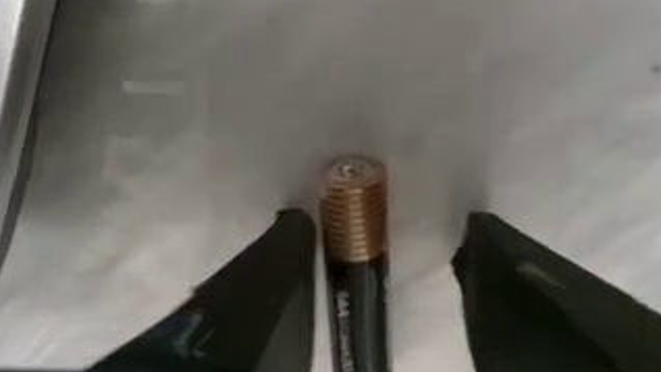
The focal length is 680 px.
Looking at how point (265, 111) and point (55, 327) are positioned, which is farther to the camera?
point (55, 327)

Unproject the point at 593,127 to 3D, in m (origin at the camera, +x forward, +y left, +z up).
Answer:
(0.097, -0.037, 0.008)

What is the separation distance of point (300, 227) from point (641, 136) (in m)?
0.050

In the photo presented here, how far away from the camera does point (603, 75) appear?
0.093m

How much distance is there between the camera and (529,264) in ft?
0.278

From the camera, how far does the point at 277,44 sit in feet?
0.304

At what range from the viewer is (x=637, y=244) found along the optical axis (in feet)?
0.347

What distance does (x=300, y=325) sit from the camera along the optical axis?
89mm

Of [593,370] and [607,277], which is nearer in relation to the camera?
[593,370]

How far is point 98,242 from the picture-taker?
0.110 m

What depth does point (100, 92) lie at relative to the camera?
9.7cm

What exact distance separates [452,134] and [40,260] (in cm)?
7.1

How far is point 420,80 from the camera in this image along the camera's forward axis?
0.309 feet

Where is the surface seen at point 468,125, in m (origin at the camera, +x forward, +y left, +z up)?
(0.097, -0.020, 0.009)

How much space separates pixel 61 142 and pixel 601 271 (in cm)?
8.6

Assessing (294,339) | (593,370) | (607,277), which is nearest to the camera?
(593,370)

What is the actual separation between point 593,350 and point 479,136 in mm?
40

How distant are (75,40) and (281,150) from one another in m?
0.034

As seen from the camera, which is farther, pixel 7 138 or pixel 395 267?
pixel 395 267

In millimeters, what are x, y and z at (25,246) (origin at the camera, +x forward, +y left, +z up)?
(112, 51, -10)

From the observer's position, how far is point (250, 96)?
97mm

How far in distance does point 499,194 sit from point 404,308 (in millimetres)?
25

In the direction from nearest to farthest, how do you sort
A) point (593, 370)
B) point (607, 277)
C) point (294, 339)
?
1. point (593, 370)
2. point (294, 339)
3. point (607, 277)
